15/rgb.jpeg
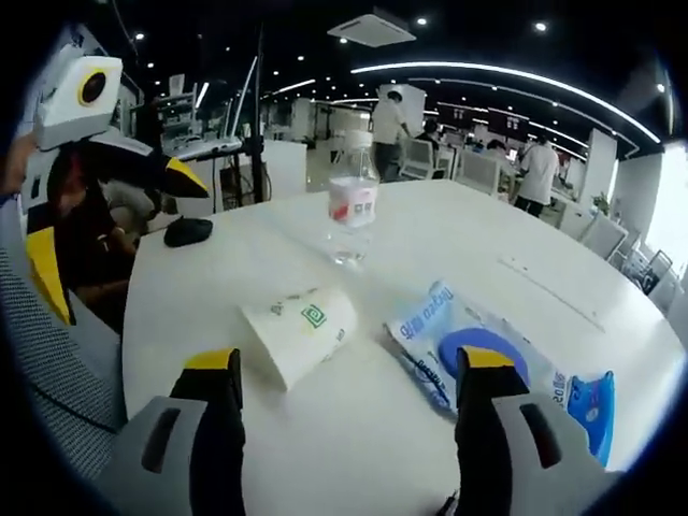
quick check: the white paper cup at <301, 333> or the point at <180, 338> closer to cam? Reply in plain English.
It looks like the white paper cup at <301, 333> is nearer.

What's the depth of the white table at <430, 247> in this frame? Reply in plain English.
It's roughly 37.8 centimeters from the lens.

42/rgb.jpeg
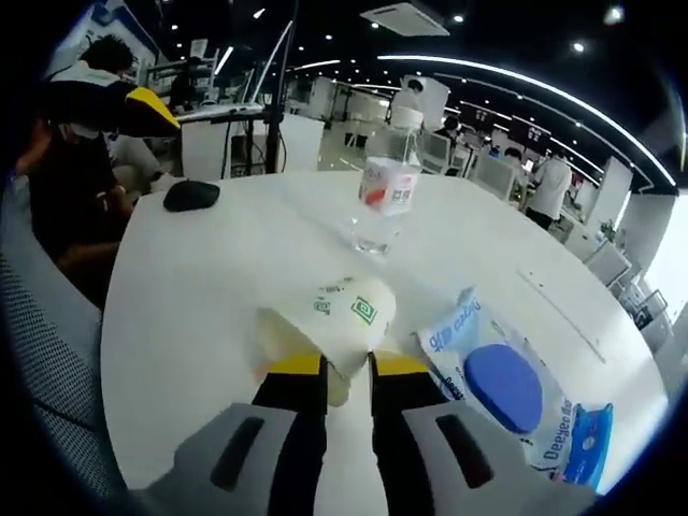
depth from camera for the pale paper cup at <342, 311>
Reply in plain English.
It's 12.6 centimeters away.

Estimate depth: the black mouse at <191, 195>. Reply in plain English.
Close to 27.8 centimeters.

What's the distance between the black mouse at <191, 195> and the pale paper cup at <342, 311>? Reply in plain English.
Straight line: 30.4 centimeters.

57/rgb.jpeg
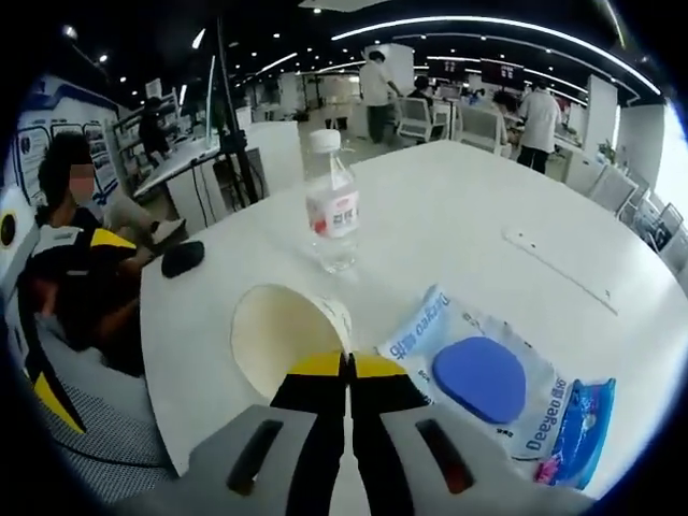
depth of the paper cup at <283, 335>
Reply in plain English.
11.7 centimeters, roughly.

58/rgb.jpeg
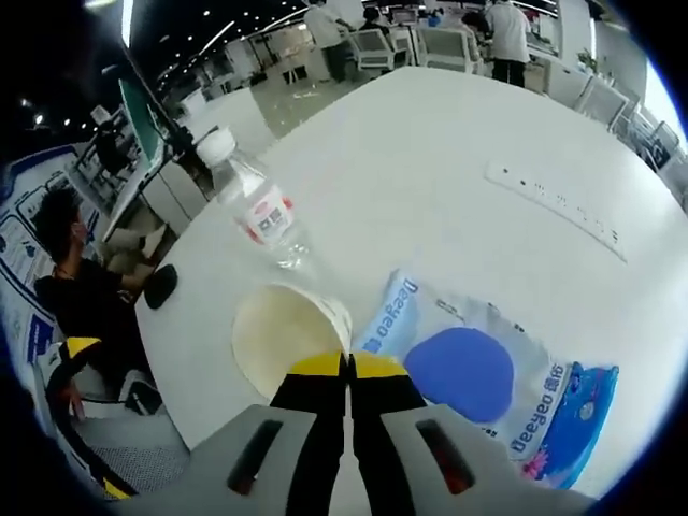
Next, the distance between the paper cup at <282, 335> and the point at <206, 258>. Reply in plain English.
approx 29.5 centimeters

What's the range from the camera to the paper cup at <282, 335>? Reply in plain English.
Somewhere near 11.4 centimeters.

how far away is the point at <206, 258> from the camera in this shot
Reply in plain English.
The camera is 32.8 centimeters from the point at <206, 258>.

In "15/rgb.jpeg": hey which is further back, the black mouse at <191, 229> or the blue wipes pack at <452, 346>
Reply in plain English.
The black mouse is the farther one.

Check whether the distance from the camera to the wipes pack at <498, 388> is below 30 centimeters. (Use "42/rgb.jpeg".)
yes

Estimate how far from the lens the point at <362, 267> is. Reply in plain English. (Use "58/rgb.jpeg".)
The point at <362, 267> sits about 24.9 centimeters away.

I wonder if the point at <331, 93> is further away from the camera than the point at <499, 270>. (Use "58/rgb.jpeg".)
yes

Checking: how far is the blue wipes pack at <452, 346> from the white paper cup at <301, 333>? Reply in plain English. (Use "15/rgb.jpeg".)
14.1 centimeters

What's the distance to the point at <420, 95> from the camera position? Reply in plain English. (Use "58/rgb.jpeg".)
That's 46.2 centimeters.

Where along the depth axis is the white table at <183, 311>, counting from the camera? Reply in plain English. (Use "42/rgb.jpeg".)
It's roughly 15.6 centimeters from the lens.

